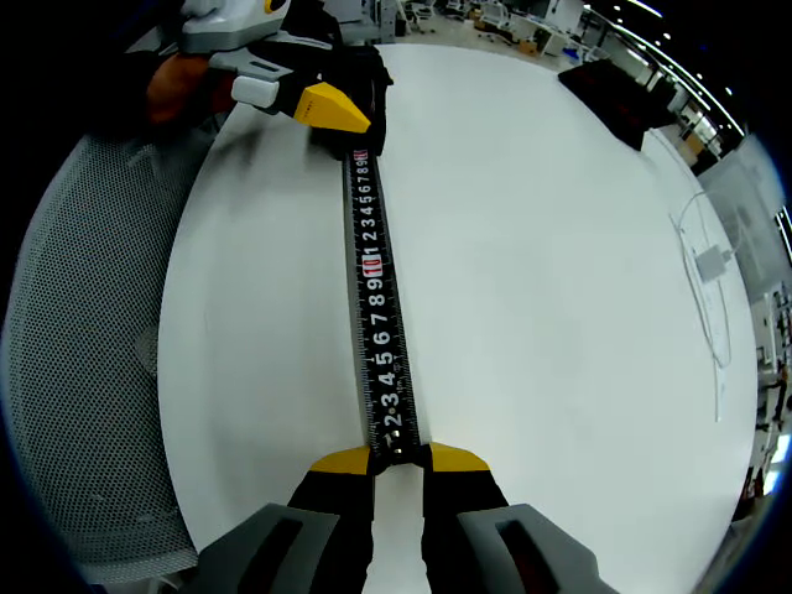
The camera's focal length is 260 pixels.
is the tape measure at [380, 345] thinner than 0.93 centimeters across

No.

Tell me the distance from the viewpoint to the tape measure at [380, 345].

The z-distance from the camera to the tape measure at [380, 345] is 120 millimeters.

